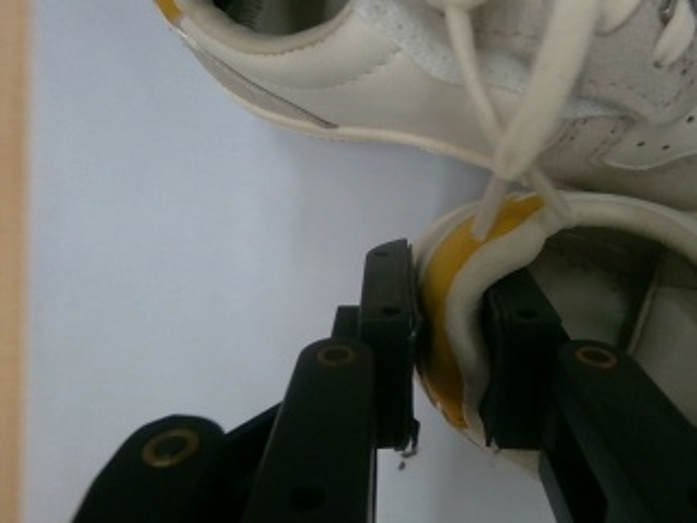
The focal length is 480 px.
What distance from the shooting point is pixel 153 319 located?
0.175 m

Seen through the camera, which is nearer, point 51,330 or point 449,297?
point 449,297

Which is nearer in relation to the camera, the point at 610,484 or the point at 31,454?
the point at 610,484

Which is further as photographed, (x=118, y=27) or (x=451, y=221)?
(x=118, y=27)

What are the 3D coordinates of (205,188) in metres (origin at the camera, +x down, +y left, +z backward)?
(-0.025, 0.049, -0.168)

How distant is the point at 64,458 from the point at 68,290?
0.208 feet

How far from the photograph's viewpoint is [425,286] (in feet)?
0.301

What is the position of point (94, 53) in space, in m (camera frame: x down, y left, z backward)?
(-0.069, 0.084, -0.165)

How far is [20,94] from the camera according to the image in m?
0.190

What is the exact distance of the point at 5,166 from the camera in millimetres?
193

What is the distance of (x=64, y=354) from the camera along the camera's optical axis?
179 millimetres

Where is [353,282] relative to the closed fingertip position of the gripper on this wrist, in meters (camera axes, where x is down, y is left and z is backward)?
(0.001, 0.017, -0.057)

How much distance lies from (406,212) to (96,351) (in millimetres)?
121

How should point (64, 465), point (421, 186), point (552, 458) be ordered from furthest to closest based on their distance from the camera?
1. point (64, 465)
2. point (421, 186)
3. point (552, 458)

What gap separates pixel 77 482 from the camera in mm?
185

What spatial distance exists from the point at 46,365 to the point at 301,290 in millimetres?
96

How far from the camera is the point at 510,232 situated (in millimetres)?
86

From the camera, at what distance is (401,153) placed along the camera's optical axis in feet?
0.532

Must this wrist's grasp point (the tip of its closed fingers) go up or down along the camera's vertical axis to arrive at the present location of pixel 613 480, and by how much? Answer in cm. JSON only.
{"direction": "down", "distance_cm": 1.9}

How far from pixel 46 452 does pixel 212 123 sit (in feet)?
0.445

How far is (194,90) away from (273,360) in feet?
0.318

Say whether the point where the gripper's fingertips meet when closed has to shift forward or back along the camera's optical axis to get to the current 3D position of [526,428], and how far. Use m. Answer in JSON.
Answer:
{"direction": "back", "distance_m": 0.034}

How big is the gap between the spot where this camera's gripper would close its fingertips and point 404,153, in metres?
0.067

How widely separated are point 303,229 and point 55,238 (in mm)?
87

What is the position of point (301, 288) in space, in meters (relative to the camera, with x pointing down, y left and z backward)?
(0.010, 0.016, -0.170)

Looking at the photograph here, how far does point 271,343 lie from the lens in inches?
6.82

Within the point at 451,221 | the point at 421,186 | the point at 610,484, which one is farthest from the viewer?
the point at 421,186
